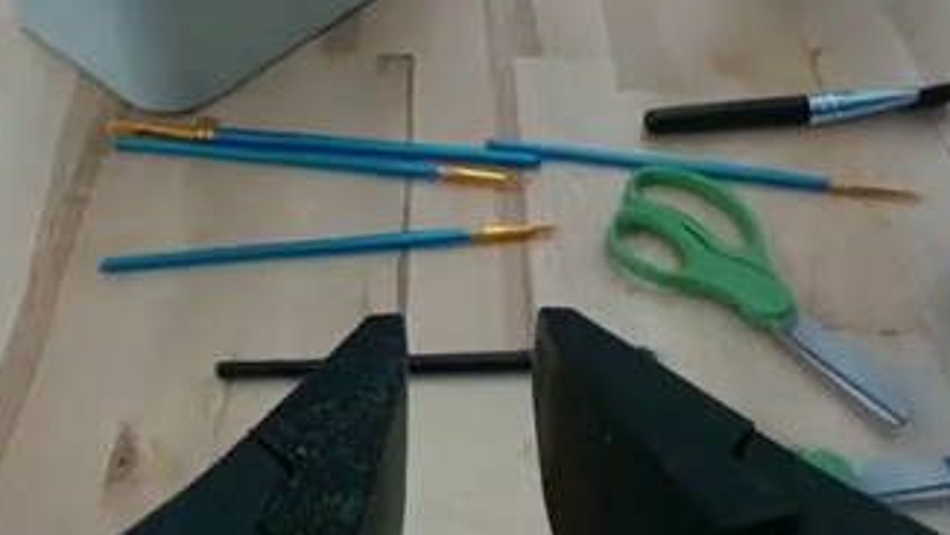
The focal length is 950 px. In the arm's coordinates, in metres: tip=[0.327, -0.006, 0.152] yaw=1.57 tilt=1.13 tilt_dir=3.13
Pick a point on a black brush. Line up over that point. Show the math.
Black brush: at (448, 366)
Going straight down, the gripper lands: below the picture
Gap right in the picture ≈ 0.010 m
Gap up in the picture ≈ 0.111 m
Picture right, in the arm's axes = (cos(yaw), sin(yaw)) = (cos(1.57), sin(1.57)) = (0.001, 1.000)
Picture up, in the arm's axes = (-sin(yaw), cos(yaw)) = (-1.000, 0.001)
Move = gap right * picture right + gap up * picture up = 0.010 * (0.001, 1.000) + 0.111 * (-1.000, 0.001) = (-0.111, 0.010) m
Goal = tip + move = (0.327, -0.006) + (-0.111, 0.010) = (0.216, 0.004) m
Length of the move = sqrt((-0.111)^2 + 0.010^2) = 0.111 m
Lined up already (within 0.02 m)? 0.111 >= 0.02, so no
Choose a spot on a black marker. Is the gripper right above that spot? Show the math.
Black marker: at (802, 112)
Going straight down, the gripper lands: below the picture
Gap right in the picture ≈ 0.161 m
Gap up in the picture ≈ 0.230 m
Picture right, in the arm's axes = (cos(yaw), sin(yaw)) = (cos(1.57), sin(1.57)) = (0.001, 1.000)
Picture up, in the arm's axes = (-sin(yaw), cos(yaw)) = (-1.000, 0.001)
Move = gap right * picture right + gap up * picture up = 0.161 * (0.001, 1.000) + 0.230 * (-1.000, 0.001) = (-0.230, 0.161) m
Goal = tip + move = (0.327, -0.006) + (-0.230, 0.161) = (0.097, 0.155) m
Length of the move = sqrt((-0.230)^2 + 0.161^2) = 0.281 m
Lined up (within 0.02 m)? 0.281 >= 0.02, so no
